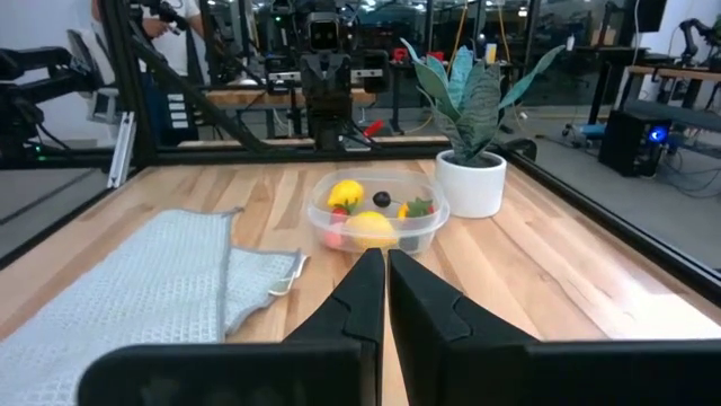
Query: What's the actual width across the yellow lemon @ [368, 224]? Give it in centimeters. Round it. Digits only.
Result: 4
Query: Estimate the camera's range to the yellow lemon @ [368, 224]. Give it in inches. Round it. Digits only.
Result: 16
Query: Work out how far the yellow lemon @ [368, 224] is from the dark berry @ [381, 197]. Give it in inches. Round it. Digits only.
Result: 5
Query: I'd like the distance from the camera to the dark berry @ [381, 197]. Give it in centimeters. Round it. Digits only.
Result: 52
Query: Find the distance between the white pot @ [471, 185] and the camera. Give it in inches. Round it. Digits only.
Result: 19
